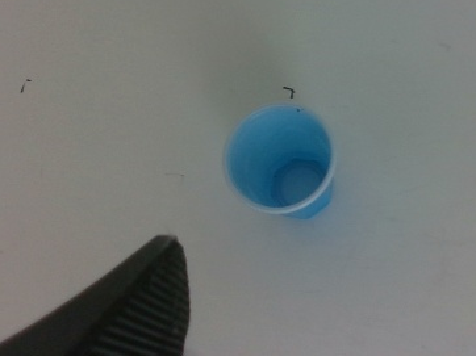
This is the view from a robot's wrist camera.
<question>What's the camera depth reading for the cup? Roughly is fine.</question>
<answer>Approx. 42 cm.</answer>
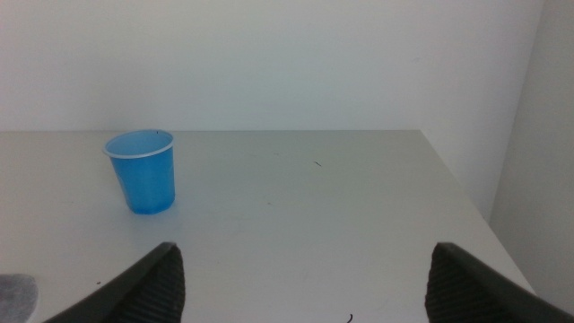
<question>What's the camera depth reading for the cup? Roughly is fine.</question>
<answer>Approx. 40 cm.</answer>
